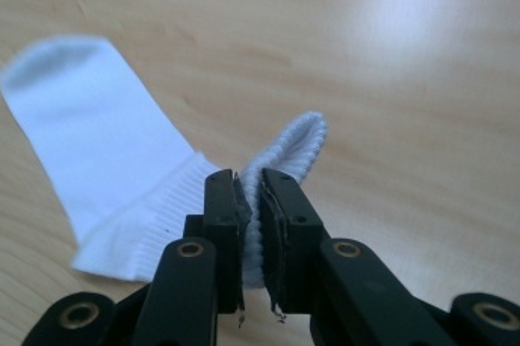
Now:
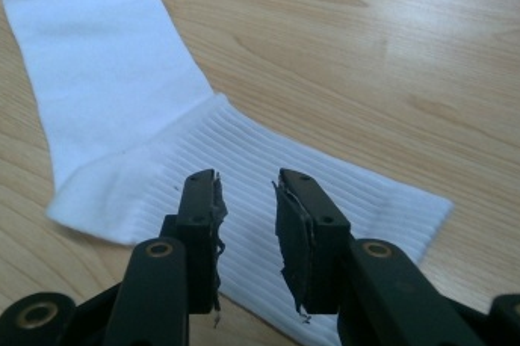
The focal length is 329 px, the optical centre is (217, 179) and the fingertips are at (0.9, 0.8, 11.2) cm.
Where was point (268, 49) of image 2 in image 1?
[213, 107]
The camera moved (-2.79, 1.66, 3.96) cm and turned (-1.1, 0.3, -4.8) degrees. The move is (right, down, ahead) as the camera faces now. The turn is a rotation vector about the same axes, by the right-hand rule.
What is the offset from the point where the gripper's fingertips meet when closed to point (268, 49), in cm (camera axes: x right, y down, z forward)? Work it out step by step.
Match in image 1: (213, 107)
Lens distortion: small
Corrected for the turn = (213, 107) rotated by (1.1, -0.3, 4.8) degrees = (218, 100)
Disparity in y = 100 - 49 = 51 px
Pixels from centre = 100 - 179 = -79 px
Depth = (focal length × move down - pixels from centre × move ahead) / disparity = (329 × 1.66 - (-79) × 3.96) / 51 = (546.14 - (-312.84)) / 51 = 858.98 / 51 = 16.8 cm
Right of the camera = (x - centre x) × depth / focal length = (268 - 217) × 16.8 / 329 = 2.6 cm
Down from the camera = (y - centre y) × depth / focal length = (49 - 179) × 16.8 / 329 = -6.6 cm
From the fingertips = (right, down, depth) - fingertips = (2.6, -6.6, 16.8) - (0.9, 0.8, 11.2) = (1.7, -7.4, 5.6) cm
Would the fingertips close on that exact spot? no
